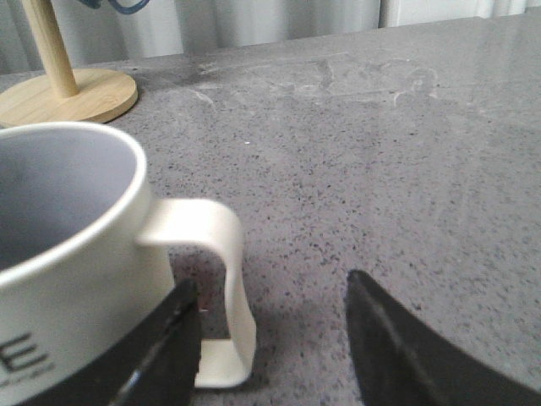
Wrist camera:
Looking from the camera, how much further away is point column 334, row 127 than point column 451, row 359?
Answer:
~27.0 cm
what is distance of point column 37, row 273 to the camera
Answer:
~9.1 cm
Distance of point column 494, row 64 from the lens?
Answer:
~43.1 cm
